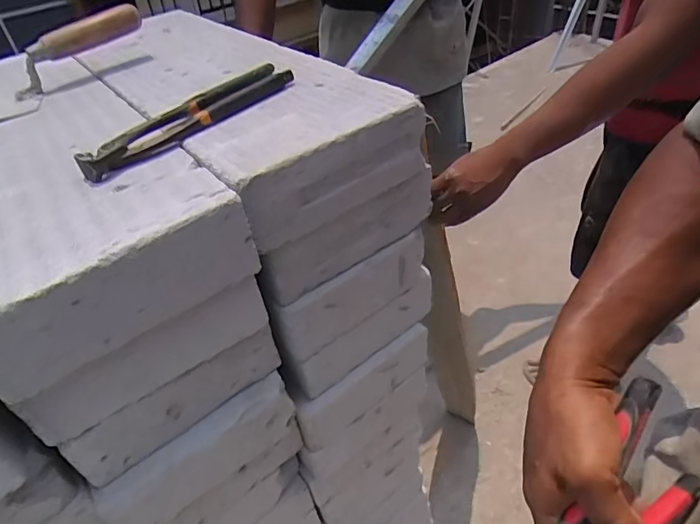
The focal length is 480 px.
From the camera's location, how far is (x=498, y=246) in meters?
1.955

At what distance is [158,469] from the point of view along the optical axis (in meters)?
0.437

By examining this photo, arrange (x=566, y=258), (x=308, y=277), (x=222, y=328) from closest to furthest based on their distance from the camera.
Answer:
(x=222, y=328) → (x=308, y=277) → (x=566, y=258)

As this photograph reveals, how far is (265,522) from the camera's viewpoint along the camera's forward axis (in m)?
0.637

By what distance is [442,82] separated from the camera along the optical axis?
3.893 feet

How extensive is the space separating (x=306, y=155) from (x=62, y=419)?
27.7 centimetres

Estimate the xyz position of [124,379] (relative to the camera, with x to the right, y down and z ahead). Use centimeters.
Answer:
(-17.8, 9.3, 38.2)

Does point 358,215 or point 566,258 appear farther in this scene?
point 566,258

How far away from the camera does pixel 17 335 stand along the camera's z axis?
30.0 cm

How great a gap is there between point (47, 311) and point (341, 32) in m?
1.015

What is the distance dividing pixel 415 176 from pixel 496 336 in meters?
1.206

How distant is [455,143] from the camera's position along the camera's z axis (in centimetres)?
130.1

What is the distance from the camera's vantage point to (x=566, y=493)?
28.8 cm

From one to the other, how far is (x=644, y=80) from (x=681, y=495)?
1.644ft

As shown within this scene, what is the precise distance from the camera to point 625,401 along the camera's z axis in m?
0.312

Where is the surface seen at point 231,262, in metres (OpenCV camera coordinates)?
(-0.092, 0.000, 0.378)

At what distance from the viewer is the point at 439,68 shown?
115.1 centimetres

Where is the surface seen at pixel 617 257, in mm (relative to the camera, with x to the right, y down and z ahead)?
(180, -3, 325)

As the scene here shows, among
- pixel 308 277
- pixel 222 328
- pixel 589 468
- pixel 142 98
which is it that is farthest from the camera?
pixel 142 98

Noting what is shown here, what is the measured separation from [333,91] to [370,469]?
1.812 ft

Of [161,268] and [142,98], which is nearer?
[161,268]

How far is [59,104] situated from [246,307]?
0.349m

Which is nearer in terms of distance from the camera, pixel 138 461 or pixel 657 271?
pixel 657 271
